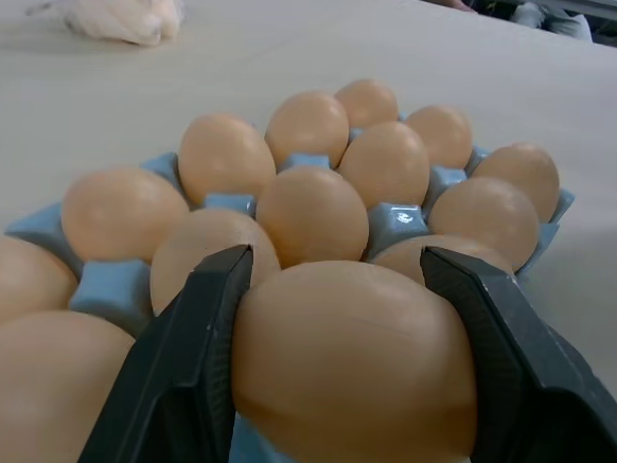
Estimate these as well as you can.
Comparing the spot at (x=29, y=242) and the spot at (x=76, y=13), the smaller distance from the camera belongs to the spot at (x=29, y=242).
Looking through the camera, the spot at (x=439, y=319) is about 74 millimetres away.
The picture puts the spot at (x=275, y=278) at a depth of 85 millimetres.
